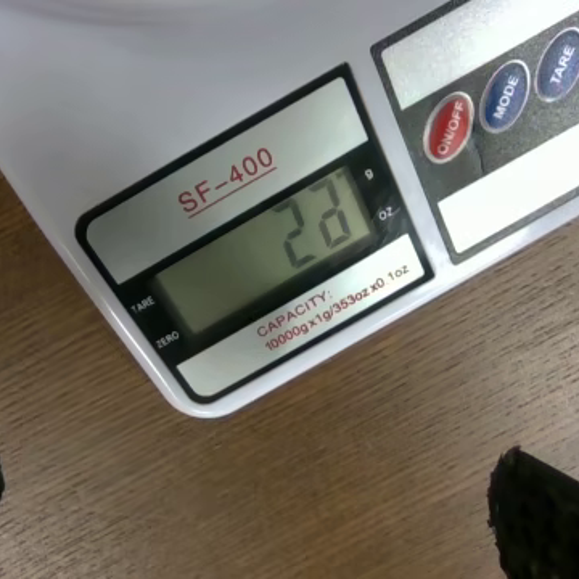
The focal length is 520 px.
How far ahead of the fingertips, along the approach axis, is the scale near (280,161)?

Approximately 1.7 inches

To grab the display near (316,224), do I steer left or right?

Right

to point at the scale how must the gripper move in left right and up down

0.2 inches right, 1.9 inches up

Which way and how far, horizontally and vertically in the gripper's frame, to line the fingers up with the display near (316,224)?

0.6 inches right, 1.3 inches up

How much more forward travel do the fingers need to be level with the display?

Approximately 1.8 inches

